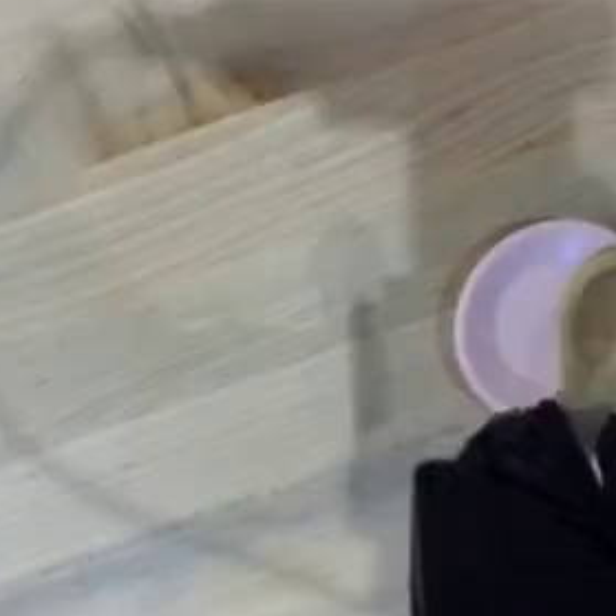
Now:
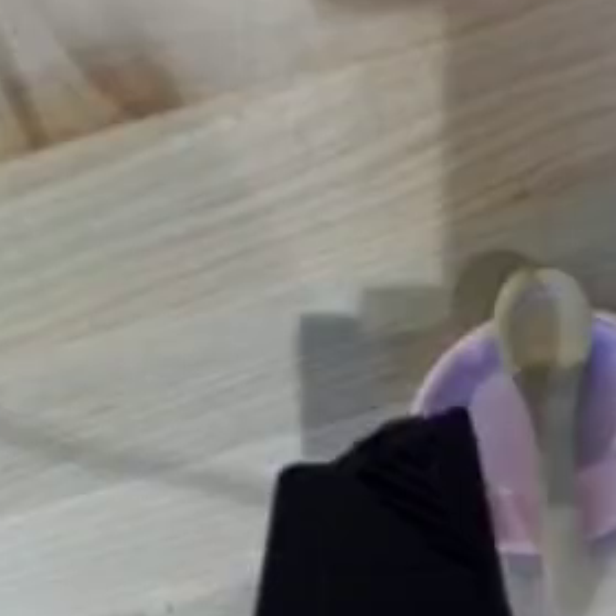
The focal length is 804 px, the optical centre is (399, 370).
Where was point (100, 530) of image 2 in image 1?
[226, 425]
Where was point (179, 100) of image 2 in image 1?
[291, 89]
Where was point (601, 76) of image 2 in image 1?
[576, 59]
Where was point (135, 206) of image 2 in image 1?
[260, 164]
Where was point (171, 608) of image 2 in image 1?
[277, 493]
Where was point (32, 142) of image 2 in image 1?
[191, 122]
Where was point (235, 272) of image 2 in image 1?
[328, 211]
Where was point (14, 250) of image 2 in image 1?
[175, 200]
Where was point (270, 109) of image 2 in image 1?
[352, 92]
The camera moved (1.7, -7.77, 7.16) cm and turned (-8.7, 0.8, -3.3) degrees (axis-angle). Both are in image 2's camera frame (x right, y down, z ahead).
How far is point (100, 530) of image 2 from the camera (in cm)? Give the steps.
In image 1: (226, 425)
Lens distortion: small
Corrected for the turn = (226, 425) rotated by (8.7, -0.8, 3.3) degrees = (214, 292)
Parallax in y = 292 − 530 = -238 px
Pixels from centre = 292 − 370 = -78 px
Depth = (focal length × move down − pixels from centre × move ahead) ÷ parallax = (804 × (-7.77) − (-78) × 7.16) ÷ (-238) = (-6247.08 − (-558.48)) ÷ (-238) = -5688.6 ÷ (-238) = 23.9 cm
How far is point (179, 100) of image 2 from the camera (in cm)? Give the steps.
In image 1: (291, 89)
Lens distortion: small
Corrected for the turn = (291, 89) rotated by (8.7, -0.8, 3.3) degrees = (293, -64)
Parallax in y = -64 − 100 = -164 px
Pixels from centre = -64 − 370 = -434 px
Depth = (focal length × move down − pixels from centre × move ahead) ÷ parallax = (804 × (-7.77) − (-434) × 7.16) ÷ (-164) = (-6247.08 − (-3107.44)) ÷ (-164) = -3139.64 ÷ (-164) = 19.1 cm
